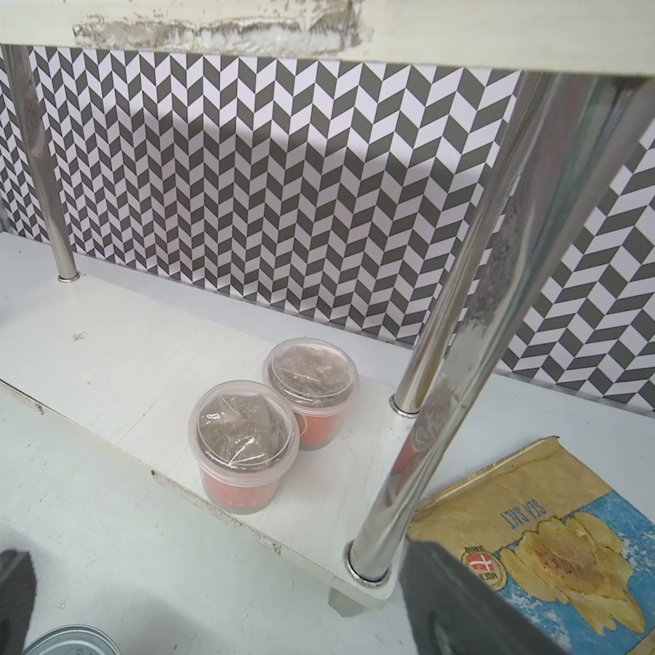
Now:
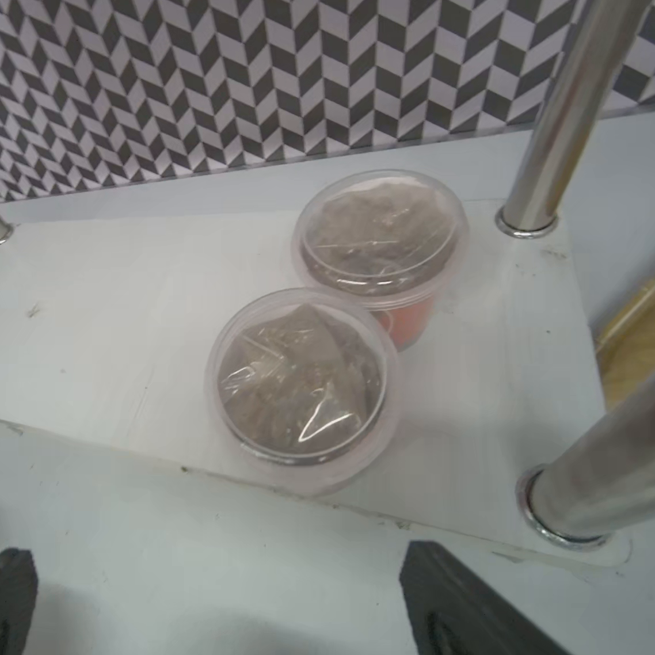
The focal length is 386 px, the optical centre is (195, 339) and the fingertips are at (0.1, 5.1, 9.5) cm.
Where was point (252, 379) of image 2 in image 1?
[218, 420]
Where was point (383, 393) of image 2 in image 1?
[284, 450]
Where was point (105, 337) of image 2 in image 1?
[125, 373]
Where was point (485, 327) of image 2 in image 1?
[362, 457]
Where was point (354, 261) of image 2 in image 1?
[295, 383]
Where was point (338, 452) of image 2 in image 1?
[251, 468]
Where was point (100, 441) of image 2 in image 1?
[101, 435]
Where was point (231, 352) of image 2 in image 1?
[212, 403]
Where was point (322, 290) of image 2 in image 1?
[272, 390]
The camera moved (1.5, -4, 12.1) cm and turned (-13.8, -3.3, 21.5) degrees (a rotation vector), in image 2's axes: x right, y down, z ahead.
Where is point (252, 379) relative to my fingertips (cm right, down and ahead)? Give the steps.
Match in image 1: (218, 420)
Lens distortion: small
Without the rotation = (218, 420) rotated by (13.8, 3.3, -21.5) degrees = (250, 310)
Shift in y = 310 - 379 = -69 px
Pixels from centre = 310 - 339 = -29 px
Depth = (focal length × move down - pixels from centre × move ahead) / shift = (386 × (-4) - (-29) × 12.1) / (-69) = (-1544 - (-350.9)) / (-69) = -1193.1 / (-69) = 17.3 cm
Right of the camera = (x - centre x) × depth / focal length = (252 - 195) × 17.3 / 386 = 2.6 cm
Down from the camera = (y - centre y) × depth / focal length = (379 - 339) × 17.3 / 386 = 1.8 cm
Offset = (right, down, depth) - fingertips = (2.6, 1.8, 17.3) - (0.1, 5.1, 9.5) = (2.5, -3.3, 7.8) cm
Between the fingers? no
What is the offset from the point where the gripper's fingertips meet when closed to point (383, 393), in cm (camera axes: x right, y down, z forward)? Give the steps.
Match in image 1: (284, 450)
Lens distortion: small, but non-square pixels can throw off triangulation
Depth by eye ≈ 14.6 cm
Right of the camera ≈ 7.0 cm
Down from the camera ≈ 1.9 cm
Offset = (right, down, depth) - fingertips = (7.0, 1.9, 14.6) - (0.1, 5.1, 9.5) = (6.9, -3.2, 5.1) cm
Between the fingers? no
